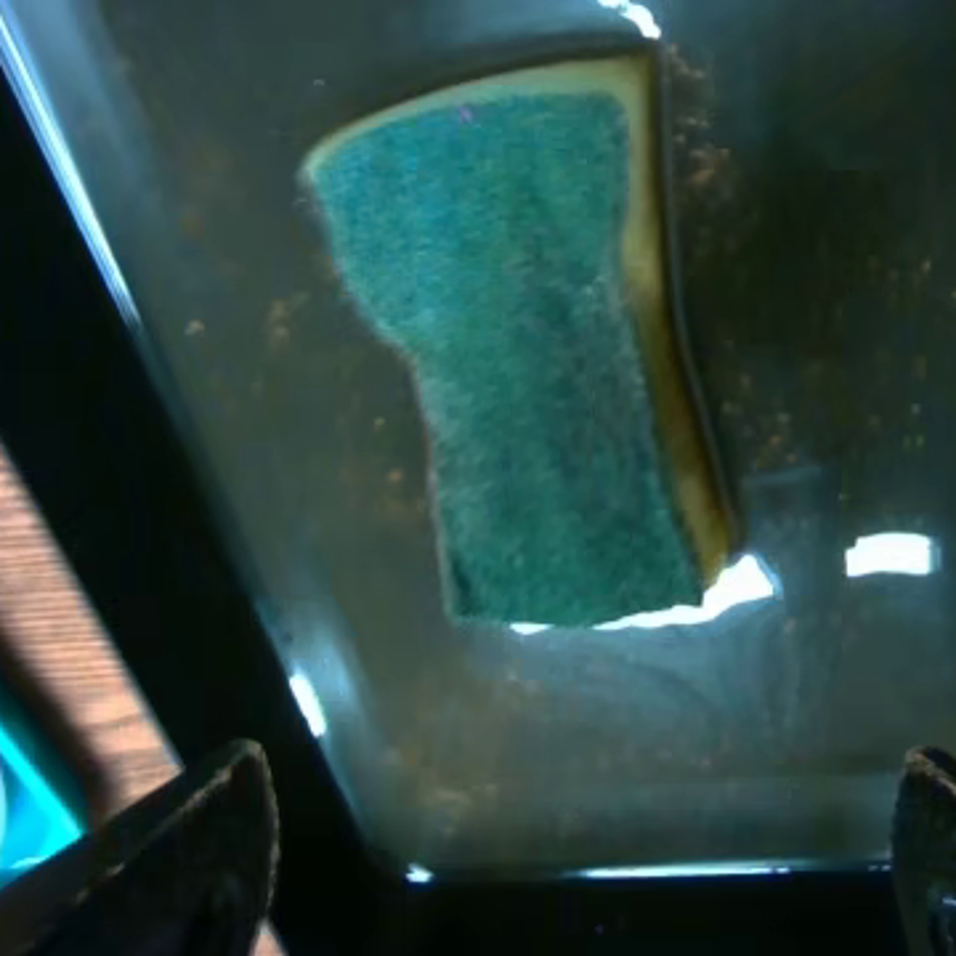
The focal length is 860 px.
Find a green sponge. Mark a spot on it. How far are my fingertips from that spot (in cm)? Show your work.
Where the fingertips would meet: at (577, 791), depth ≈ 9.5 cm
Green sponge: at (484, 187), depth ≈ 13.0 cm
Forward = object depth − fingertip depth = 13.0 − 9.5 = 3.5 cm
Right of the fingertips ≈ -1.4 cm
Down from the fingertips ≈ -7.8 cm
Straight-line distance = √(forward² + right² + down²) = √(3.5² + (-1.4)² + (-7.8)²) = 8.7 cm
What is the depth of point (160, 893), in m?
0.072
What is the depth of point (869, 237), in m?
0.152
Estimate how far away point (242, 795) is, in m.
0.088
